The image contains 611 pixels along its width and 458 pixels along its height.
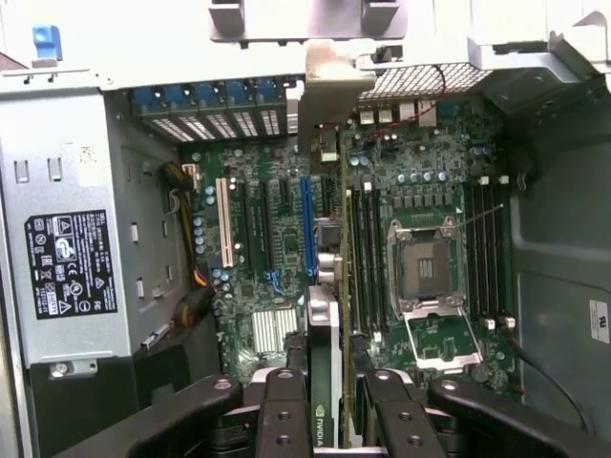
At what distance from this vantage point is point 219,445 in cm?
9.6

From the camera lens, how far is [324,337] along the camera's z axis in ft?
0.436

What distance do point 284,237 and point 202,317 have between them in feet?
0.357

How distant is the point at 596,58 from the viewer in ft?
0.762

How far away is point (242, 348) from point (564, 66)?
352mm

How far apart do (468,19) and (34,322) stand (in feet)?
1.540

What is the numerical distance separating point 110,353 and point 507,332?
0.351 metres

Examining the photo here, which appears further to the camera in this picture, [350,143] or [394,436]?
[350,143]

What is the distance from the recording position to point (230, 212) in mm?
370

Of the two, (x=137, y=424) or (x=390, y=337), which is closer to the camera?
(x=137, y=424)

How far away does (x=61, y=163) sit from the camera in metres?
0.226

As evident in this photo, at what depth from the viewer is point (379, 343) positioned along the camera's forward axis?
0.383m

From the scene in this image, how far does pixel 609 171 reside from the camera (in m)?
0.262

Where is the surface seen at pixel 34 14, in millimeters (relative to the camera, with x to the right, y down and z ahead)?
(-270, -220, 373)

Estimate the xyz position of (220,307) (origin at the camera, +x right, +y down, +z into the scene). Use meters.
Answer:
(-0.084, 0.074, 0.376)

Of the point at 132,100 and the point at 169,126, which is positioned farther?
the point at 169,126

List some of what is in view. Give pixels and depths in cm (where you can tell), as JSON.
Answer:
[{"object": "card", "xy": [329, 287]}, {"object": "motherboard", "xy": [420, 191], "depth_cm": 37.7}, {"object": "power supply", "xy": [67, 259], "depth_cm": 22.8}]

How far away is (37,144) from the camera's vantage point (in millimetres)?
224
